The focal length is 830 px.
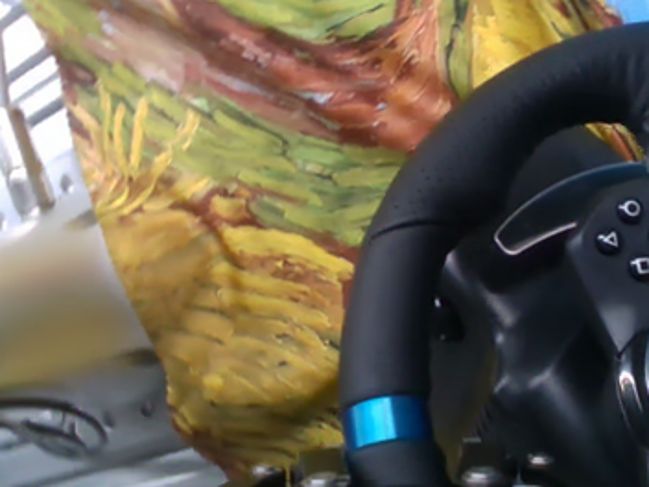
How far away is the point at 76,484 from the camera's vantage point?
28.67 inches

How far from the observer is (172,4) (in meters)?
0.603

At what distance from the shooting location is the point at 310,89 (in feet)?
1.805

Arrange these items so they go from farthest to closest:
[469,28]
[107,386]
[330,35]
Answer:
[107,386] → [330,35] → [469,28]

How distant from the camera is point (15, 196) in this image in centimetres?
64.1

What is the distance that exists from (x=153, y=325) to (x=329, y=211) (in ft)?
0.502

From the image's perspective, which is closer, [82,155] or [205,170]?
[205,170]

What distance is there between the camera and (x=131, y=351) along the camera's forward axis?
2.035ft

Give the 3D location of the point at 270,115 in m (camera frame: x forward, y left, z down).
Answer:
(0.584, 0.037, -0.089)

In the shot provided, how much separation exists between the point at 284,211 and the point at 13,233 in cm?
18.0

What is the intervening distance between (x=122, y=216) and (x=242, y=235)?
0.322 feet

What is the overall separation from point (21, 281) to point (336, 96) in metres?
0.231

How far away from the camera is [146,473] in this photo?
2.228 feet

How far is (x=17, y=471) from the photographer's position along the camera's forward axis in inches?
30.34

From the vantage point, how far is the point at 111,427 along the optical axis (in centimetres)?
64.8

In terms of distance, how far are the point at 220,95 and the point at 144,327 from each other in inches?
6.92

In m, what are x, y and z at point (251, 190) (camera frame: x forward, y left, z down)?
(0.605, 0.052, -0.038)

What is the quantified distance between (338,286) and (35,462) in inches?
13.54

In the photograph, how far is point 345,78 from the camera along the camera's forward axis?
0.535m

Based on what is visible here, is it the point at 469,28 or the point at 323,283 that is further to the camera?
the point at 323,283

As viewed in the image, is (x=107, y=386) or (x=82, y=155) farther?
(x=82, y=155)

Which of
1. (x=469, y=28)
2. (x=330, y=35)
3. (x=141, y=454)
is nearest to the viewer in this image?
(x=469, y=28)

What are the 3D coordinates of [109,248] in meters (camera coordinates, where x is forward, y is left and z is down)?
(0.632, 0.155, 0.003)
